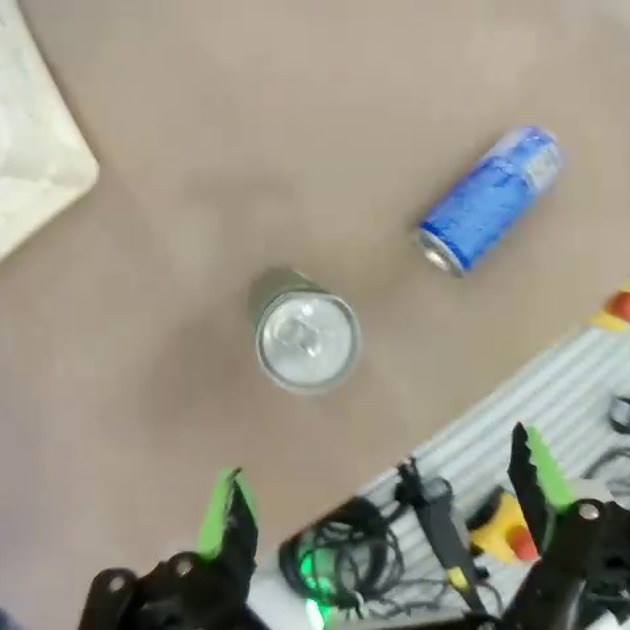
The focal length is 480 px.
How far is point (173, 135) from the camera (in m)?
0.32
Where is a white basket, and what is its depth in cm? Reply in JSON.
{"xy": [25, 164], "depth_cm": 18.3}
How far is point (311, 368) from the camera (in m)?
0.23
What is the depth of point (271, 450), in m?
0.38
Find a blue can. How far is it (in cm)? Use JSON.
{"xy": [469, 222], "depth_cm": 33.0}
